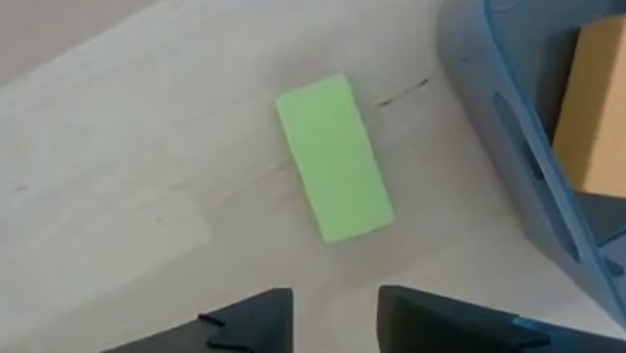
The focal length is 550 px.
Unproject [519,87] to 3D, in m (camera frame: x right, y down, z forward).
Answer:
(0.054, -0.023, 0.152)

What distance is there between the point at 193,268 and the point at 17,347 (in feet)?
0.289

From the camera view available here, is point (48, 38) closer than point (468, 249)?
Yes

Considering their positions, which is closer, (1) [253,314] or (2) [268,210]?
(1) [253,314]

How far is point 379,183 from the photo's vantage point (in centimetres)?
21.7

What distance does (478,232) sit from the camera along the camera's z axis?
0.237m

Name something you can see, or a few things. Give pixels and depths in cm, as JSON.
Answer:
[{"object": "grey bin", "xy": [505, 98], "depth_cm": 16.1}, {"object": "green block", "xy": [335, 157], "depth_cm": 21.4}]

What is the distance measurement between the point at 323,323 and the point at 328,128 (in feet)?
0.284

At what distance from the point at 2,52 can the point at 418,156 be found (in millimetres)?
172

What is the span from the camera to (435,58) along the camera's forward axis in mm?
226

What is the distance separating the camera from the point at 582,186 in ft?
0.667

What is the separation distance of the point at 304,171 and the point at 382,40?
6.1 centimetres

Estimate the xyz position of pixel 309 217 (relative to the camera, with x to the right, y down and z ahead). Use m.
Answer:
(-0.002, 0.017, 0.232)

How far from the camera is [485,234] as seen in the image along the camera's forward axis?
0.238 meters

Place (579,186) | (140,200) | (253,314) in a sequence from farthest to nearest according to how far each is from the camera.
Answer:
(140,200)
(579,186)
(253,314)

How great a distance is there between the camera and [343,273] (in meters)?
0.236

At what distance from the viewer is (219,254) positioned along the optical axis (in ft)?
0.761

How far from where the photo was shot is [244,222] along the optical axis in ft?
0.756
